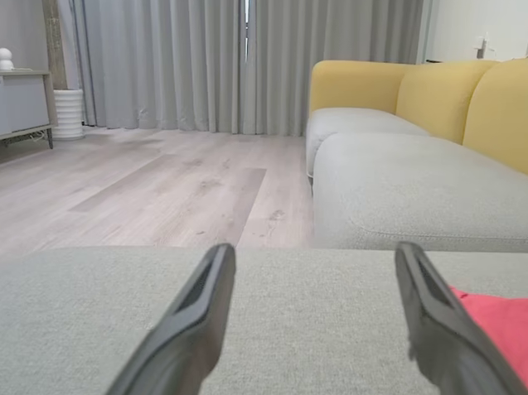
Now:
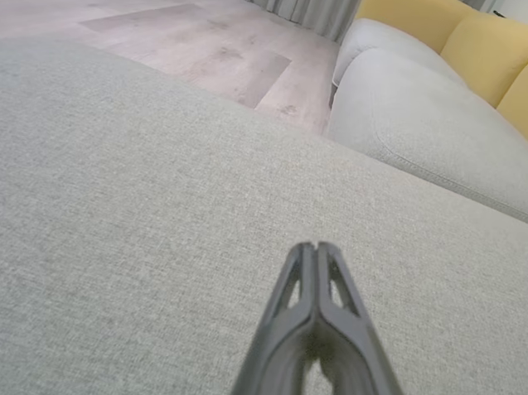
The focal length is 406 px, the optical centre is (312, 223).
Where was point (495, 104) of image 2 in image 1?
[460, 141]
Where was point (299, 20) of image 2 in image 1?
[263, 130]
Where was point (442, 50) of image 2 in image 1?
[395, 109]
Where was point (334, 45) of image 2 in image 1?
[301, 140]
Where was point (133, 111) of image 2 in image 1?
[104, 303]
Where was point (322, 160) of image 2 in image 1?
[289, 279]
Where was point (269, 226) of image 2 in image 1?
[243, 375]
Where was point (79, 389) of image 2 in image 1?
out of view
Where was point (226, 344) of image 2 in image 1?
out of view
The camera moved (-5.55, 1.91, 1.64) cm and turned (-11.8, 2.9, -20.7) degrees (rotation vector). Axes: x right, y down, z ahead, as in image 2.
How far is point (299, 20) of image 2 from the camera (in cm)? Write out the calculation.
In image 1: (263, 130)
Lens distortion: small
With the camera's turn undone = (263, 130) rotated by (11.8, -2.9, 20.7) degrees = (293, 21)
Shift in x = 293 - 299 = -6 px, too small to triangulate
Estimated depth ~ 342.3 cm
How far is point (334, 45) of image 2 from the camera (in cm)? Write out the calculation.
In image 1: (301, 140)
Lens distortion: small
With the camera's turn undone = (301, 140) rotated by (11.8, -2.9, 20.7) degrees = (327, 47)
Shift in x = 327 - 334 = -7 px, too small to triangulate
Estimated depth ~ 319.0 cm
